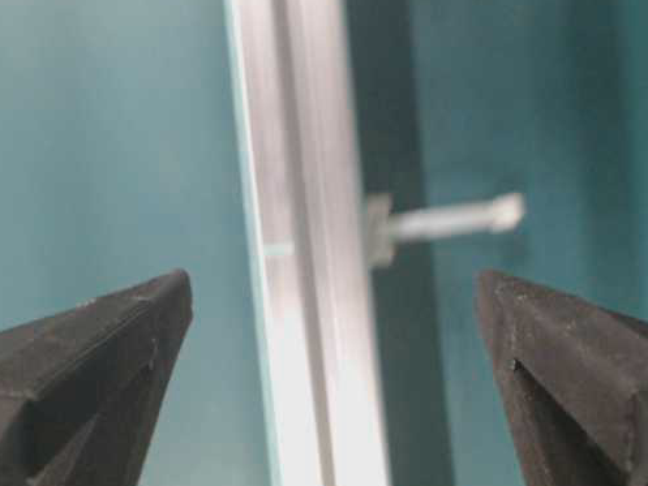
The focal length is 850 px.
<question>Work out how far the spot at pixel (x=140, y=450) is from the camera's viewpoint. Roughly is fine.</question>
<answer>about 5 in</answer>
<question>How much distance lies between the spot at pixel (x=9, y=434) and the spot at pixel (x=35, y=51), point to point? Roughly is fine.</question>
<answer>about 9 in</answer>
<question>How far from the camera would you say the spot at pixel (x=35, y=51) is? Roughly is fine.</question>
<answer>about 12 in</answer>
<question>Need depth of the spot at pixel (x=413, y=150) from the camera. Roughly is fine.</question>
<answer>about 11 in</answer>
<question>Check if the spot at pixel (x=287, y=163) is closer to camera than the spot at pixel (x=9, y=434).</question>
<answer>no</answer>
